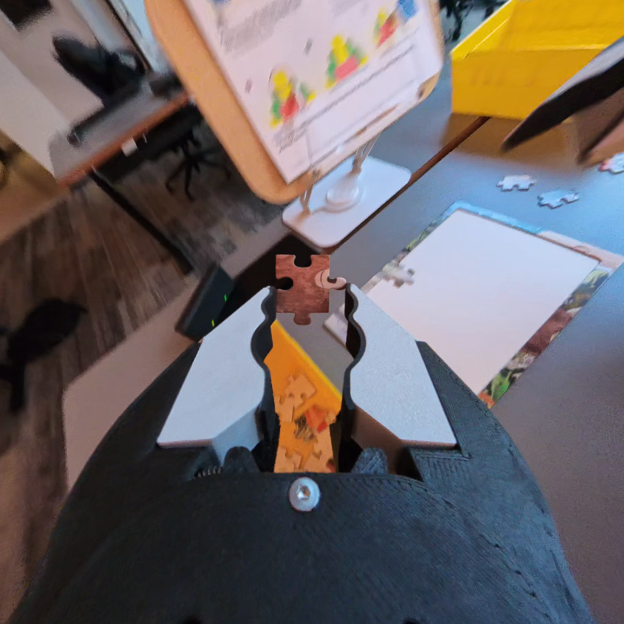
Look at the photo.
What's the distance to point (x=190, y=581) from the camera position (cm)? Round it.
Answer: 4
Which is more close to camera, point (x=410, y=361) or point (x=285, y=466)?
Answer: point (x=410, y=361)
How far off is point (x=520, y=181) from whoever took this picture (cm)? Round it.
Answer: 41
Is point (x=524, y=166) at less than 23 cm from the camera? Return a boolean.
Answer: false
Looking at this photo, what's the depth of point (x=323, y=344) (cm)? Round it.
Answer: 37
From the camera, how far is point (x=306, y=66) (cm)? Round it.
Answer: 31
